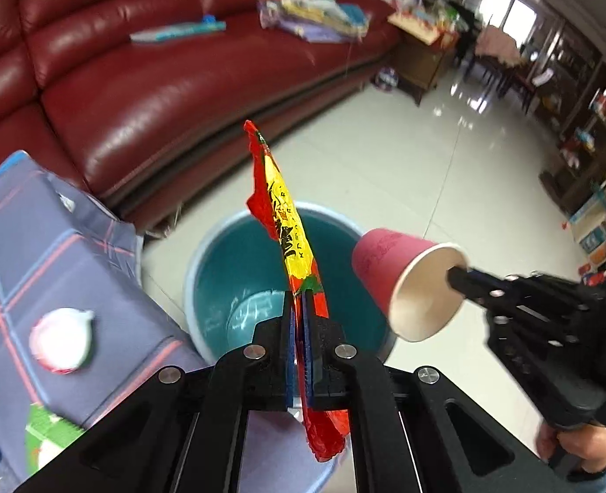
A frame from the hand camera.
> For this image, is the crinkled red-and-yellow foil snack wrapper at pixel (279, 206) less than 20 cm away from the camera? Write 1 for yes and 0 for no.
1
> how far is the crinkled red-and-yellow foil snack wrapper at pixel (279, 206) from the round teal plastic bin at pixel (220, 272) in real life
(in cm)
22.3
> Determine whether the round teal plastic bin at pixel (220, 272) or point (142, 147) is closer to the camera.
round teal plastic bin at pixel (220, 272)
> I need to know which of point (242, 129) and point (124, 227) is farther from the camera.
point (242, 129)
